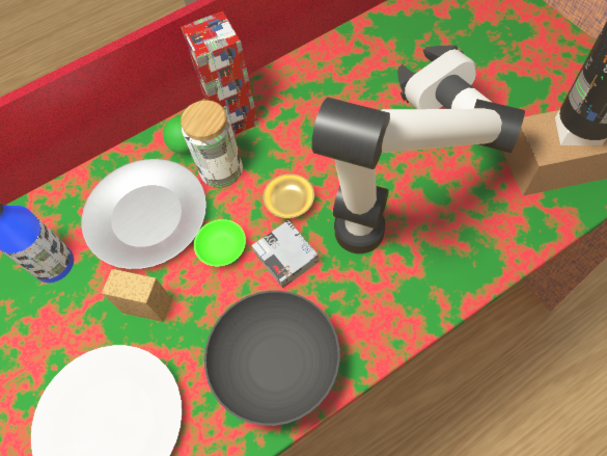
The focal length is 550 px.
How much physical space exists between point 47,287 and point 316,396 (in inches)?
18.79

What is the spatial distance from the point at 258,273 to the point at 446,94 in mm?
402

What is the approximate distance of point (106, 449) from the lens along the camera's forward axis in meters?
0.78

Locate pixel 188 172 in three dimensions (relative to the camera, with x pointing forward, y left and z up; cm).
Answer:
(97.0, 20.1, 9.6)

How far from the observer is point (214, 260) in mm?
902

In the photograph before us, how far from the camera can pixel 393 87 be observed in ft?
3.45

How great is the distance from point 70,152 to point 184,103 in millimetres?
240

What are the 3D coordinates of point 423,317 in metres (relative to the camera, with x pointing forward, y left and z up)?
(0.841, -0.183, -0.136)

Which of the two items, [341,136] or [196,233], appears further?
[196,233]

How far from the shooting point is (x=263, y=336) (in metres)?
0.84

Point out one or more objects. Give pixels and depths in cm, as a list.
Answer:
- box [559, 162]: 84.9 cm
- bowl [272, 357]: 82.3 cm

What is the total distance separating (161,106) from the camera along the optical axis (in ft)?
3.60

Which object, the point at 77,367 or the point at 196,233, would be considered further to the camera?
the point at 196,233

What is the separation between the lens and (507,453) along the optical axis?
5.165 feet

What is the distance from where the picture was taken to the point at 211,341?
0.79m

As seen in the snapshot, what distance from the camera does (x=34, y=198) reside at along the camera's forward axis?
986mm

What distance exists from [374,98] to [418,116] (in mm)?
420

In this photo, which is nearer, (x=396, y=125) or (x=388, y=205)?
(x=396, y=125)
